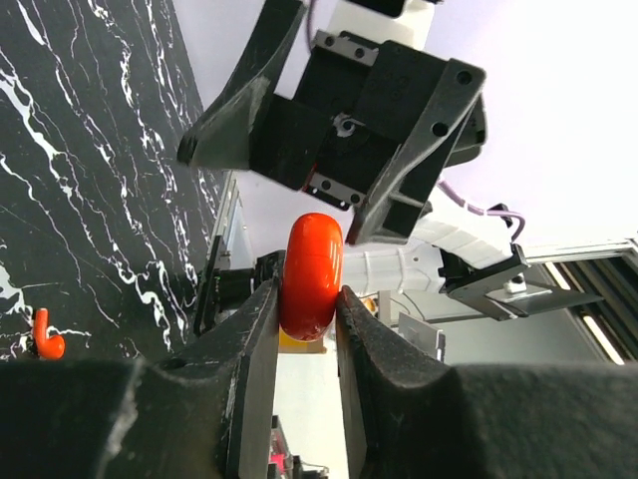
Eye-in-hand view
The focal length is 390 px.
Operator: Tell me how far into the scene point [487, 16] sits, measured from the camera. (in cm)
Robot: 60.0 cm from the camera.
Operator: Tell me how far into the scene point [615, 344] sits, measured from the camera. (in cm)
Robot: I'd say 226.6 cm.
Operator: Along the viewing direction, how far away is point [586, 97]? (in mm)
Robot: I'd estimate 691 mm.
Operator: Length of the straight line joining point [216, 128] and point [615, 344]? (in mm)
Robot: Around 2850 mm, point to point.
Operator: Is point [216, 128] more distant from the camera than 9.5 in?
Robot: No.
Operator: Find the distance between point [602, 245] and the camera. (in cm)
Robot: It's 93.1 cm away.
